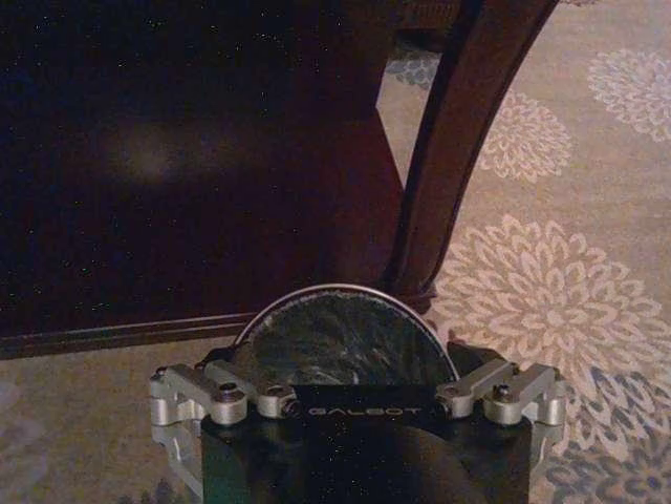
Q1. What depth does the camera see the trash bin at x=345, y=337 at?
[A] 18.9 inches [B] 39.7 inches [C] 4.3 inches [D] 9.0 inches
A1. A

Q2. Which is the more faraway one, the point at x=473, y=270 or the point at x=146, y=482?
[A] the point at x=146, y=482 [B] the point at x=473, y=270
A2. B

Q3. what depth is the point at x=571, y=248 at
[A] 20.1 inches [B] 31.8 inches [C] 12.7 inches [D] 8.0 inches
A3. B

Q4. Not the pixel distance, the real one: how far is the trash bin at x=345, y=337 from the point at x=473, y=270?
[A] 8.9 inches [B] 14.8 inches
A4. B

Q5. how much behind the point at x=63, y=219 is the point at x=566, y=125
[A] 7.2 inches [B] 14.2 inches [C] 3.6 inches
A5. B

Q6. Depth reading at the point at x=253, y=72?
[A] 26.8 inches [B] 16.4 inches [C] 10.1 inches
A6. A

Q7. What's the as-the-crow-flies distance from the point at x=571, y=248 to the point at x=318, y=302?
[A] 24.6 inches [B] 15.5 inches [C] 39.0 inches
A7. A

